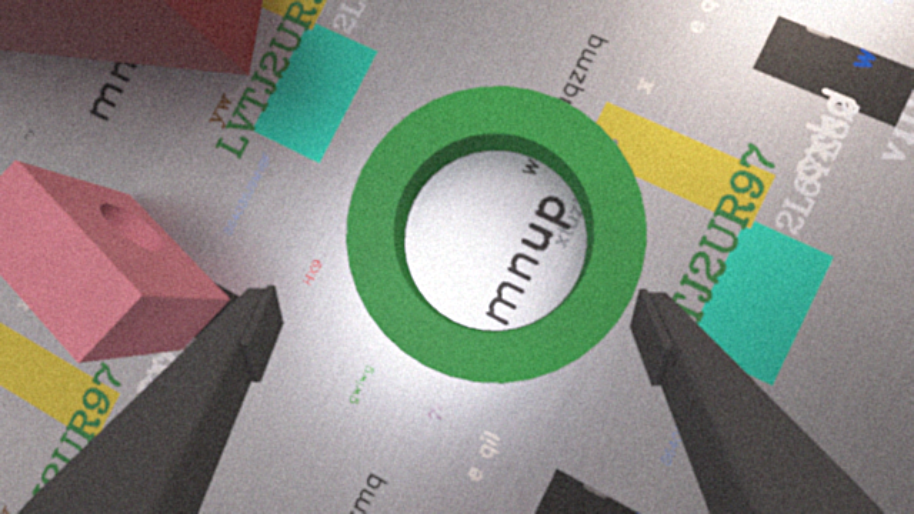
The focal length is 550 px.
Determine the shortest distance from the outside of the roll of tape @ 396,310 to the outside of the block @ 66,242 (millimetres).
62
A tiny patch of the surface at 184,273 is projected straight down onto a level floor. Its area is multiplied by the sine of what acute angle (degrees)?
0
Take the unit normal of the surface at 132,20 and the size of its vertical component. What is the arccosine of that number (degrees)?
90
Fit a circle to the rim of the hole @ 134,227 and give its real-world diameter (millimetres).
29
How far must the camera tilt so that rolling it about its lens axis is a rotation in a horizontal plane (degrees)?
8
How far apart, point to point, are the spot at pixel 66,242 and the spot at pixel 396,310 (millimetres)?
116
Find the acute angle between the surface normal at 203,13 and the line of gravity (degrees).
90
